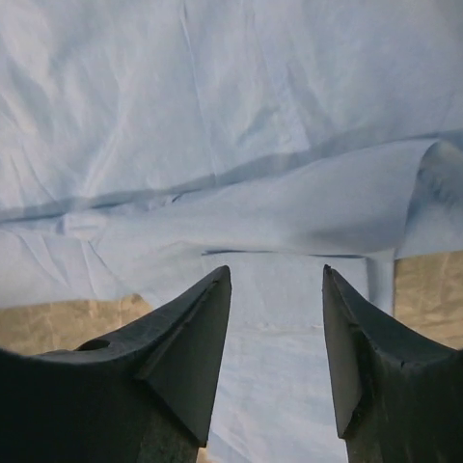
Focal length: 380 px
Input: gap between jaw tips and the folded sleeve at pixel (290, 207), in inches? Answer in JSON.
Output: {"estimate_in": 2.4}
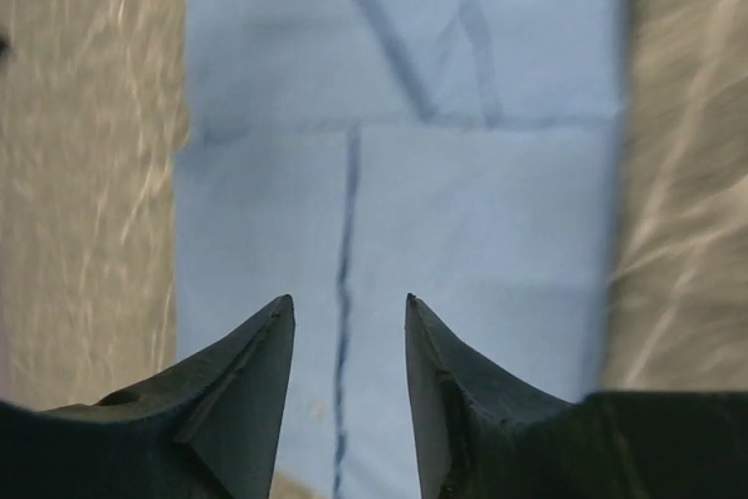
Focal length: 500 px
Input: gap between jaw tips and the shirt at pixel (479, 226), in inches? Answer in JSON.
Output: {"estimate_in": 3.9}
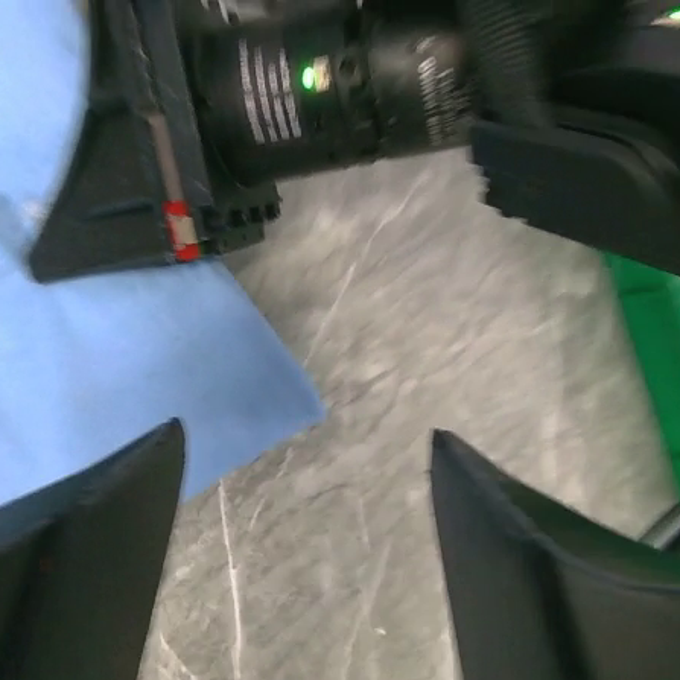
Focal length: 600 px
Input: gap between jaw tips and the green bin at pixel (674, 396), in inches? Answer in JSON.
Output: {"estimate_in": 13.8}
